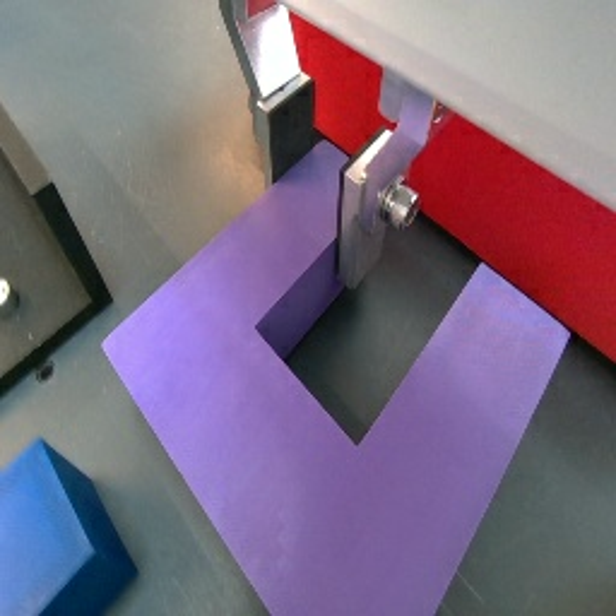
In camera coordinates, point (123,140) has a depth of 20 centimetres.
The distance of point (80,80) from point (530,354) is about 26 centimetres.
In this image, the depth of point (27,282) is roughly 15 centimetres.
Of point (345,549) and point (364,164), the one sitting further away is point (364,164).
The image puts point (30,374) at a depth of 14 centimetres.
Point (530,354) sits 12 centimetres from the camera.
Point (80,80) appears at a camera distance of 22 centimetres.
